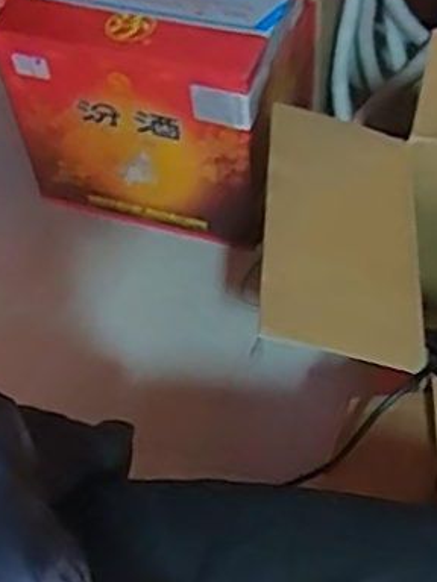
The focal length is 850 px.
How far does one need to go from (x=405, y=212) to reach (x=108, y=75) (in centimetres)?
39.9

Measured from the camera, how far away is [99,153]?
1097 mm

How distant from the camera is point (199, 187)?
3.556 ft

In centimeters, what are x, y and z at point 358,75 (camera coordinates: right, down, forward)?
(20.3, -31.1, 126.4)

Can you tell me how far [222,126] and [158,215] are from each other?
202mm

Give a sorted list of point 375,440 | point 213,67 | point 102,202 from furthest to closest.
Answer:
point 102,202 → point 213,67 → point 375,440

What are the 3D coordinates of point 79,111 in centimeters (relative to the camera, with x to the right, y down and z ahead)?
(-16.8, -21.6, 105.3)

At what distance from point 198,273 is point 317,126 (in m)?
0.35

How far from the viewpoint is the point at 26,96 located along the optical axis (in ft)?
3.50

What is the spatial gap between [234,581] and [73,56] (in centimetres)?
72.7

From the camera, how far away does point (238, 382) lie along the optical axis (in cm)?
103.4

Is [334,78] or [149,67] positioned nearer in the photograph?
[149,67]

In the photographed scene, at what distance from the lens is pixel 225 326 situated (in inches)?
43.08

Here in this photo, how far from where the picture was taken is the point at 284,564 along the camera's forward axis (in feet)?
1.35

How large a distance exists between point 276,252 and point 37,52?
44.9cm

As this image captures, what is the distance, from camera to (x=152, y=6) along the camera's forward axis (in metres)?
1.00

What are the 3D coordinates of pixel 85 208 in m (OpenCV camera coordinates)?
(-0.184, -0.113, 1.195)

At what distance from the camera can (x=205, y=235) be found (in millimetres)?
1156

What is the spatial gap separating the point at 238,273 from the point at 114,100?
27.7 centimetres

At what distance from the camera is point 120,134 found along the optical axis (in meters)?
1.06

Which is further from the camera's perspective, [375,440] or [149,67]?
[149,67]

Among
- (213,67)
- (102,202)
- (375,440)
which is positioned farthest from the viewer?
(102,202)
